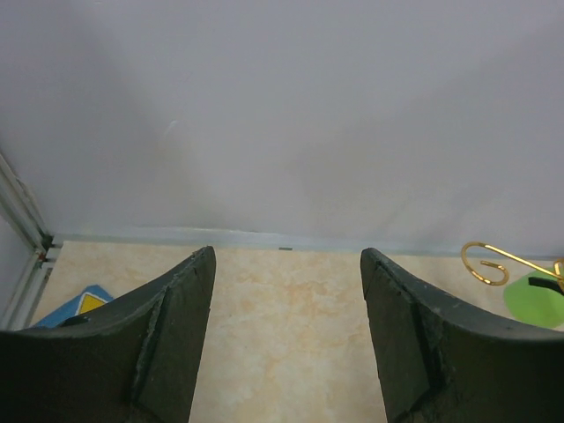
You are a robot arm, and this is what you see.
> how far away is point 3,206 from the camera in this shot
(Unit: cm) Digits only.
53.3
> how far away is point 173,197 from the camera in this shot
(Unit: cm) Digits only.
59.6
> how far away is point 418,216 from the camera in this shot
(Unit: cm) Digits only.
67.4
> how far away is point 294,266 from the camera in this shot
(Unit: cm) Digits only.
66.0
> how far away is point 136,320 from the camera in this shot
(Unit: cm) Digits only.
7.5
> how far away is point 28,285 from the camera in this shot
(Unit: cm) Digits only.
58.3
